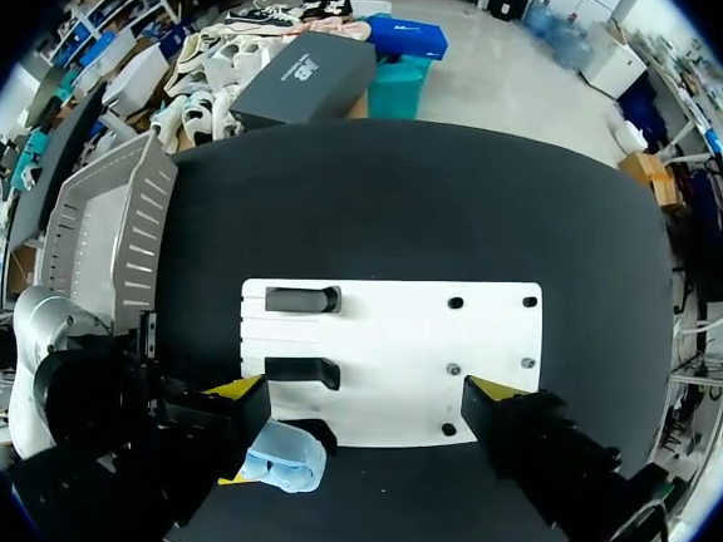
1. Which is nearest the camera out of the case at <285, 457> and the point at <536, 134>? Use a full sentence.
Between the case at <285, 457> and the point at <536, 134>, the one more in the foreground is the case at <285, 457>.
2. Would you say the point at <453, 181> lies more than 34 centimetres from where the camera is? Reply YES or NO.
NO
